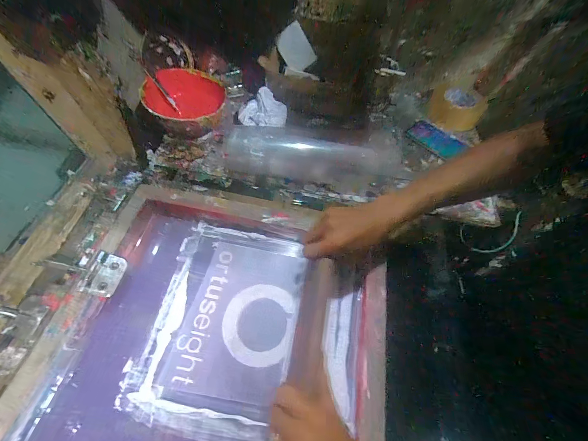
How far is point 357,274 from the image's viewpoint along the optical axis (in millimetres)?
414

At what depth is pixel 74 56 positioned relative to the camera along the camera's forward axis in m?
0.50

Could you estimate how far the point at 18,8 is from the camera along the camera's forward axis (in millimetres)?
422

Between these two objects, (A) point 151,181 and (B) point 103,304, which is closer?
(B) point 103,304

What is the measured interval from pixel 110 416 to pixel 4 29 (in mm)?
653

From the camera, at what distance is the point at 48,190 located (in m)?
0.63

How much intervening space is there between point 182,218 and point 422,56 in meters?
0.63

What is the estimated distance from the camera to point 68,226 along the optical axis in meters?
0.45

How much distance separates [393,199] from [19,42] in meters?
0.71

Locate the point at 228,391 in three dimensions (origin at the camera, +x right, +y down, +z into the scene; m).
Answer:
(-0.090, 0.235, 0.344)

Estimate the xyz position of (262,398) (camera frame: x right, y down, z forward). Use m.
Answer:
(-0.043, 0.243, 0.341)

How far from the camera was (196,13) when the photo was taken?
0.50 m

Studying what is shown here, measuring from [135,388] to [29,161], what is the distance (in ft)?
1.95

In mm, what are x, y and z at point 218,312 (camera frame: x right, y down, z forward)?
(-119, 145, 396)

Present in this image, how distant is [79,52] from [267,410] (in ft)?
2.39

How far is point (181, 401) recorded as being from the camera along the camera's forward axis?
33.4 centimetres

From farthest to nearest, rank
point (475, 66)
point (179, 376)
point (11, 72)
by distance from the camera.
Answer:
point (475, 66), point (11, 72), point (179, 376)

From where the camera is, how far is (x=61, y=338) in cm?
33.7

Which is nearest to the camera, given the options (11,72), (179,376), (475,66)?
(179,376)

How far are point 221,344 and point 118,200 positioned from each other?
0.30 meters

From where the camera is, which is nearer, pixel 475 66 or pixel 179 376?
pixel 179 376

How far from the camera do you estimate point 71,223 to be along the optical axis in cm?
44.8

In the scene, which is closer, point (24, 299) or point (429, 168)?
point (24, 299)
